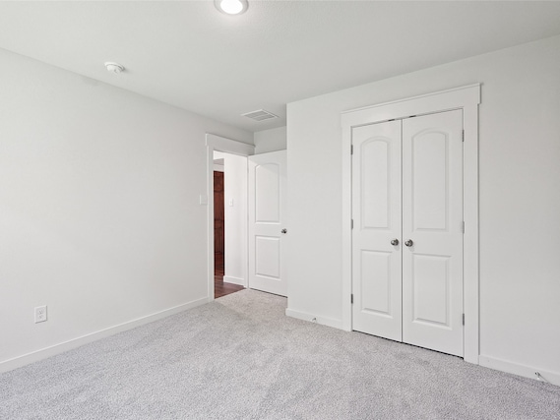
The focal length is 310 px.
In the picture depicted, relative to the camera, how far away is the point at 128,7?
174 centimetres

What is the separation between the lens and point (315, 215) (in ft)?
10.4

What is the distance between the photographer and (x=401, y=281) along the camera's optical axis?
8.92ft

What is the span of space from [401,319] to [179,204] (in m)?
2.55

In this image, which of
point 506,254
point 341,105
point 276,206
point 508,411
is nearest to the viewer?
point 508,411

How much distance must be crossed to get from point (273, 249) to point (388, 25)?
3022mm

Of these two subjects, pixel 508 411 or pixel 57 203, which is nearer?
pixel 508 411

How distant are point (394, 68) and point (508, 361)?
2.38 meters

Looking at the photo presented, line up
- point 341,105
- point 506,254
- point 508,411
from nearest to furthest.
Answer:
1. point 508,411
2. point 506,254
3. point 341,105

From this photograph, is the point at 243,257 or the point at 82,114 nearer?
the point at 82,114

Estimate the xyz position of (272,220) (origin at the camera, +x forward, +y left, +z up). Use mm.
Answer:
(4296, 116, -152)

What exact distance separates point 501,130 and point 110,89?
330 centimetres

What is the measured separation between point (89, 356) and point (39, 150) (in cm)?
168

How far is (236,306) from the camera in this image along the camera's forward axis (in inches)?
146

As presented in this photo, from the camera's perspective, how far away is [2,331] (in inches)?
84.3

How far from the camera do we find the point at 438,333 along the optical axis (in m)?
2.55

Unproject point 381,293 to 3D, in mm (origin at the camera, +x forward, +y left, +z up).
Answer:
(2824, -915, -759)

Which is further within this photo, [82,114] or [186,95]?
[186,95]

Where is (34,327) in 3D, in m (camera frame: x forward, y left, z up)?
(2.31, 1.91, -0.91)

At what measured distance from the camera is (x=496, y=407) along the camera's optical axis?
73.1 inches

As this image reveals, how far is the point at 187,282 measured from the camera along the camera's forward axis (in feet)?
11.7

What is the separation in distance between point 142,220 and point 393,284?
250cm

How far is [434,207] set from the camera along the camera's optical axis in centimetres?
256
